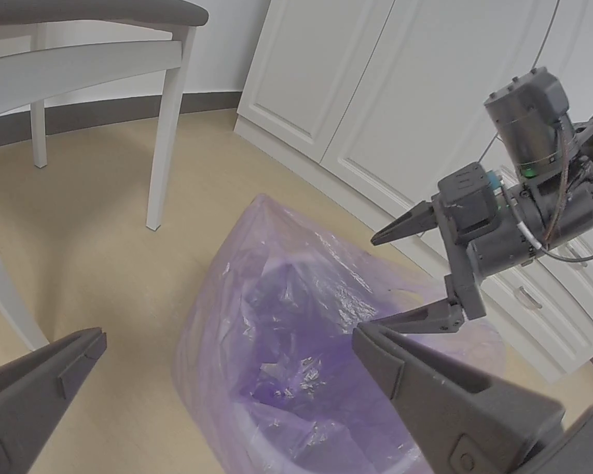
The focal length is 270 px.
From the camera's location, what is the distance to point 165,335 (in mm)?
397

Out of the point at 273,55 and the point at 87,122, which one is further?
the point at 273,55

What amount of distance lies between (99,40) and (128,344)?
807 millimetres

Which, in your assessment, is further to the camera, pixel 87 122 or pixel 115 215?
pixel 87 122

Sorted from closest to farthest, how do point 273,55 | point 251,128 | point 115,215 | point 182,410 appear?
point 182,410 < point 115,215 < point 273,55 < point 251,128

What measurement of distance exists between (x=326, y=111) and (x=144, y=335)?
0.787 meters

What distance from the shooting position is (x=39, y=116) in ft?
1.268

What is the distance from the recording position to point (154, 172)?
0.435 meters

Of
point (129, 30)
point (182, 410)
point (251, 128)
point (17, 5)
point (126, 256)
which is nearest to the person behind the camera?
point (17, 5)

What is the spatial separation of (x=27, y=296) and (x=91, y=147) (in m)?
0.507

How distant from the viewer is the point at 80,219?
0.444 meters

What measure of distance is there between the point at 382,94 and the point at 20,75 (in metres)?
0.814

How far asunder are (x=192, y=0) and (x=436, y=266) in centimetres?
120.9

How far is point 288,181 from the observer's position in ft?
3.025

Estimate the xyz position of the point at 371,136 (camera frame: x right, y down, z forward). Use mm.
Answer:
(235, -293, 789)

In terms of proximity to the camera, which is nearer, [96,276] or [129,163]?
[96,276]

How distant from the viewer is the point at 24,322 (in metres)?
0.206

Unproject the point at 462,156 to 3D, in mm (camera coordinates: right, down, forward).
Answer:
(463, -199, 688)

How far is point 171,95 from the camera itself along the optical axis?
0.345m

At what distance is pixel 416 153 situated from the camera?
74.8 centimetres

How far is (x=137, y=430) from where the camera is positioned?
0.931 ft

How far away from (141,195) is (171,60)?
1.273ft

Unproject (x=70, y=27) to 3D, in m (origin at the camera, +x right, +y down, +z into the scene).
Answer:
(-0.564, -0.552, 0.404)
